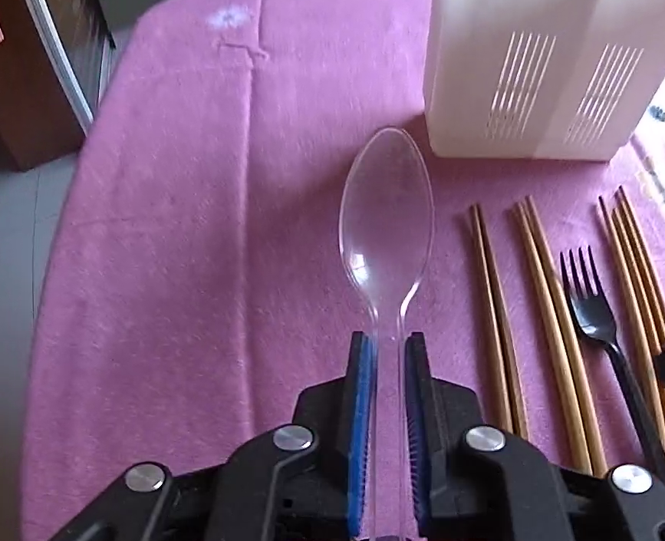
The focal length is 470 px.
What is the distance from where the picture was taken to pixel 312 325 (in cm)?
23.0

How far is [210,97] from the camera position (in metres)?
0.316

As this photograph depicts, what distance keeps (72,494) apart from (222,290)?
0.135 metres

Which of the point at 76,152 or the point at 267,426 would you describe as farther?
the point at 76,152

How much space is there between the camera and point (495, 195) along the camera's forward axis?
264 millimetres

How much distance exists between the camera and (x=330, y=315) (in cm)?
23.2

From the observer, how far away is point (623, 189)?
10.25 inches

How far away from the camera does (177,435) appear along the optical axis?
8.05 inches

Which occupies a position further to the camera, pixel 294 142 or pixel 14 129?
pixel 14 129

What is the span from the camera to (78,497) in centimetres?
18.7

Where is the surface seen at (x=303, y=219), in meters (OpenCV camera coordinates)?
(-0.016, -0.028, 0.260)

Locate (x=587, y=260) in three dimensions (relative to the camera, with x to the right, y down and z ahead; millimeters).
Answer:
(144, -4, 240)

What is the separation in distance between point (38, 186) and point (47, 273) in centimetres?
126.5

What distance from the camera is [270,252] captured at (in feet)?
0.824

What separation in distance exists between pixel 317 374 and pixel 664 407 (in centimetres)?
17.9

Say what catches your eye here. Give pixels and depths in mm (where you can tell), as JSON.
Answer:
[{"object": "clear plastic spoon", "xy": [388, 221]}, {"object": "white slotted utensil holder", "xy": [559, 29], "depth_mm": 186}]

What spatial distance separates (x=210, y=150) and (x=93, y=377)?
0.517ft

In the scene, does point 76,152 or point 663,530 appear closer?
point 663,530
